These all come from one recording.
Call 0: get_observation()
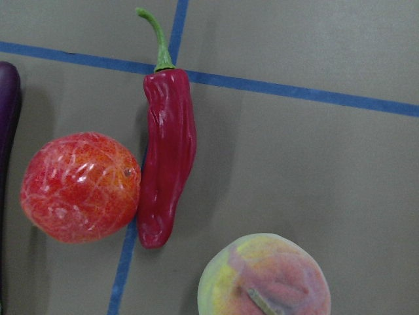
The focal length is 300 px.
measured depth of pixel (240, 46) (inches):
10.4
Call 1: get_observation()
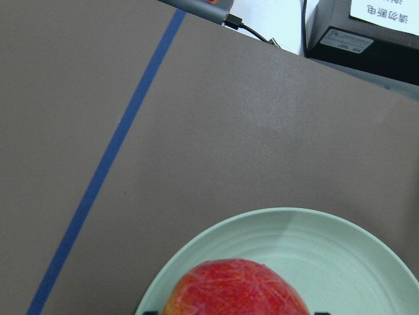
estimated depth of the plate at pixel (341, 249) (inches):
9.4
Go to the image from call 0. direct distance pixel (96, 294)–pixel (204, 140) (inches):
6.1
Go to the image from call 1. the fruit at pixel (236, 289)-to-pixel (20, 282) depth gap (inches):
2.2
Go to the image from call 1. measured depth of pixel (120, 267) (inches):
9.6
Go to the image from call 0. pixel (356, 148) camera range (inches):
9.6
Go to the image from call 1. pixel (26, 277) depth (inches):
9.4
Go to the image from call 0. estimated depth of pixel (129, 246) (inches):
9.8
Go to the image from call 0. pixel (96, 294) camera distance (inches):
9.8
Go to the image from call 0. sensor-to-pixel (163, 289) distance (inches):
9.6
